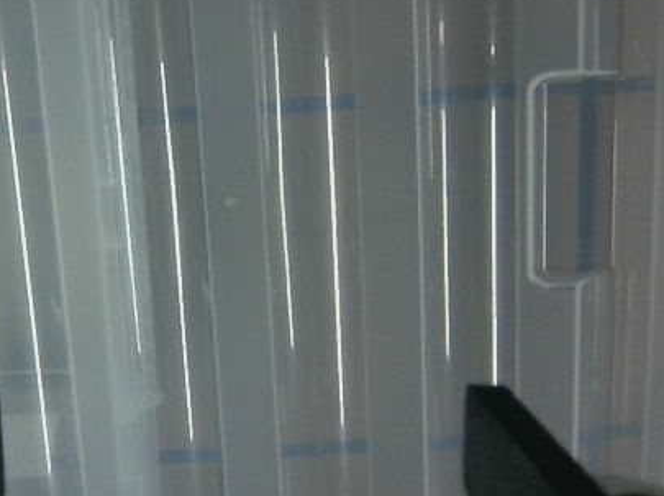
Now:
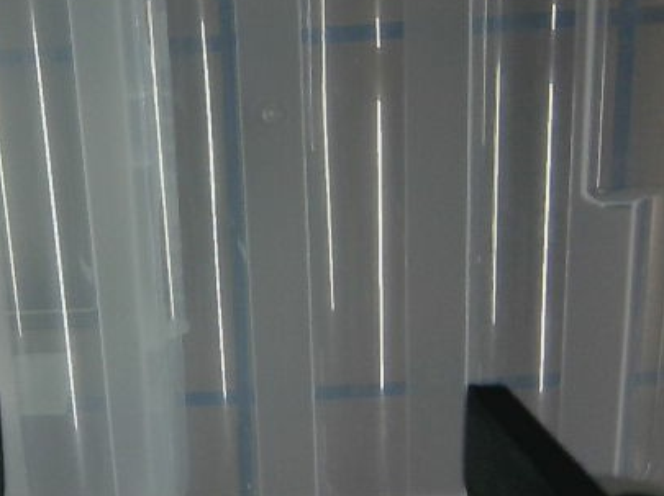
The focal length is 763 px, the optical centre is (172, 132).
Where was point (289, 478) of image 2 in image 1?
out of view
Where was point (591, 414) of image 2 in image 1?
hidden
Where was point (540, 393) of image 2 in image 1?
hidden
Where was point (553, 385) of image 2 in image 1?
hidden
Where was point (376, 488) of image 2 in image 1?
out of view
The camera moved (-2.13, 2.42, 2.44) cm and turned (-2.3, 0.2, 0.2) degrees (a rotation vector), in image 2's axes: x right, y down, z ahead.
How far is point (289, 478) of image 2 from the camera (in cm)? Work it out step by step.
Same point in image 1: out of view, so can't triangulate
Estimated depth ≈ 52.7 cm
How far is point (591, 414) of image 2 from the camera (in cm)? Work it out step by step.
Same point in image 1: hidden, so can't triangulate
Estimated depth ≈ 51.2 cm
